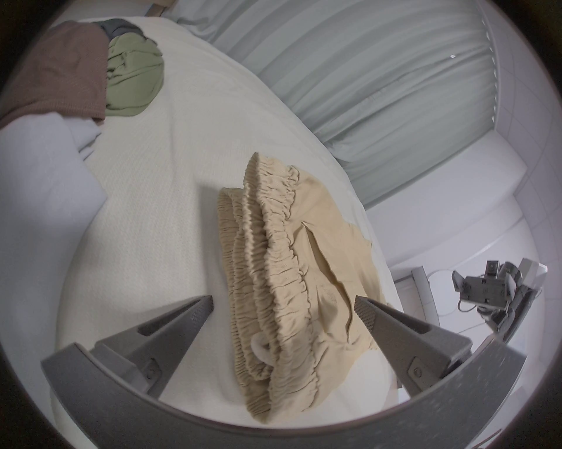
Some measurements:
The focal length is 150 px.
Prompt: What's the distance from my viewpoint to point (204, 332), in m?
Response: around 0.071 m

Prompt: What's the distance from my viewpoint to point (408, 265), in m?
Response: around 1.827 m

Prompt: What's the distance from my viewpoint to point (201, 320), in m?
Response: around 0.069 m

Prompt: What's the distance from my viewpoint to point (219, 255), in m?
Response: around 0.105 m

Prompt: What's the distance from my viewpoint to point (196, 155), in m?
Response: around 0.126 m

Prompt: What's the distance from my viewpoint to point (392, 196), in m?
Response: around 1.765 m

